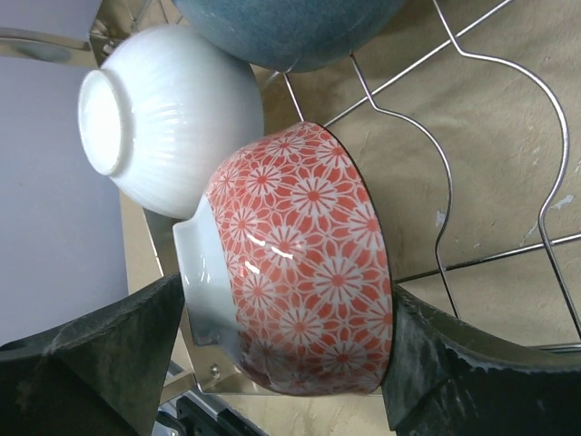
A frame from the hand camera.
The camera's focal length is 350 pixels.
[request] Would shoving the white bowl @ column 170, row 104 leftward bring it closer to the middle of the picture?
[reply] No
[request] Where should a robot be, right or left of the white bowl @ column 170, row 104, to push it away from the side edge of the picture it's nearest?
[reply] Left
